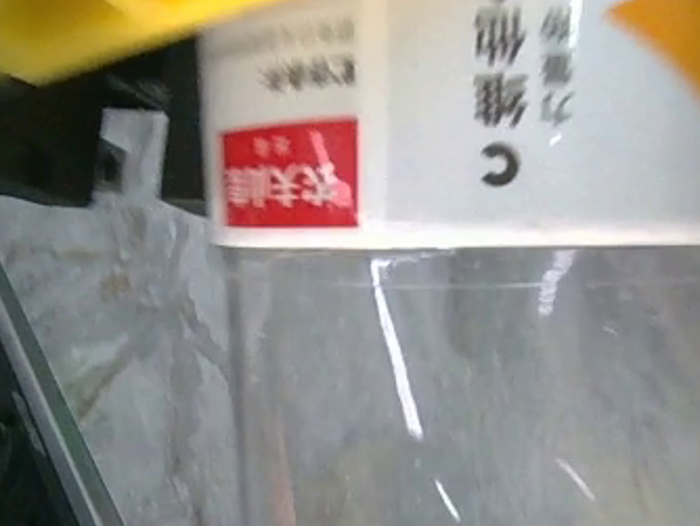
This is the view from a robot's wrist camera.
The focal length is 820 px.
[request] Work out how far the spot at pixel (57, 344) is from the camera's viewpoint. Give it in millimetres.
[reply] About 449mm.
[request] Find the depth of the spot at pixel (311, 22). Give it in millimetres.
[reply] About 82mm.
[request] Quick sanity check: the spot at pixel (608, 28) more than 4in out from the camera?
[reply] No.
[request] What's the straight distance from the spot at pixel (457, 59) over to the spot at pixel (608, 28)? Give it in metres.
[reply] About 0.014m.
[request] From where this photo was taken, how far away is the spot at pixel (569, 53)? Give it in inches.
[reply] About 3.0in.
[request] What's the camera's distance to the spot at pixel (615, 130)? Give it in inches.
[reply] About 3.1in.
